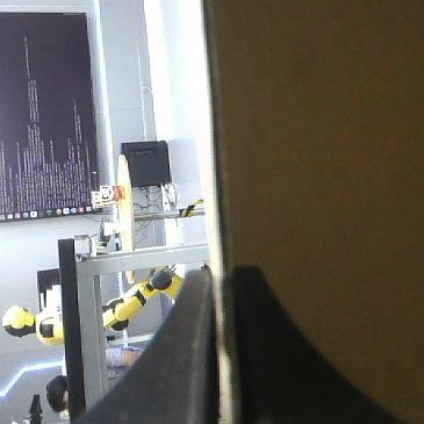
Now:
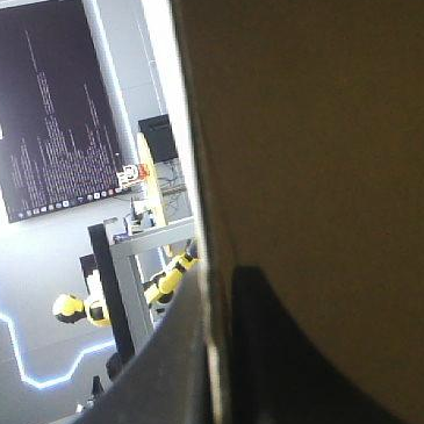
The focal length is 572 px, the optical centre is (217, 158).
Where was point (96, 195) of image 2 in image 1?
[66, 211]
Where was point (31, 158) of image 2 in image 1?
[7, 163]
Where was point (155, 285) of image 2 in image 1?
[111, 310]
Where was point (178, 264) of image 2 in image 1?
[138, 292]
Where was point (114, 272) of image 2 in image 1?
[76, 290]
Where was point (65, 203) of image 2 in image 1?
[33, 214]
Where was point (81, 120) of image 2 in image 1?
[65, 133]
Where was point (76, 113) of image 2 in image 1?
[60, 126]
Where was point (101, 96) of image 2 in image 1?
[88, 114]
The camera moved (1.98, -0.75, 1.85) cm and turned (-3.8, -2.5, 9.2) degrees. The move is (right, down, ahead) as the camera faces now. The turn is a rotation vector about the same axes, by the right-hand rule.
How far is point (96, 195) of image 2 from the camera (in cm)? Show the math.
In image 1: (66, 211)
Lens distortion: small
Corrected for the turn = (66, 211) rotated by (3.8, 2.5, -9.2) degrees = (100, 194)
Parallax in x = 100 - 96 = 4 px, too small to triangulate
Depth by eye: about 334.0 cm
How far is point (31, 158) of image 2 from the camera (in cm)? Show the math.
In image 1: (7, 163)
Lens distortion: small
Corrected for the turn = (7, 163) rotated by (3.8, 2.5, -9.2) degrees = (35, 156)
Parallax in x = 35 - 31 = 4 px, too small to triangulate
Depth by eye: about 328.7 cm
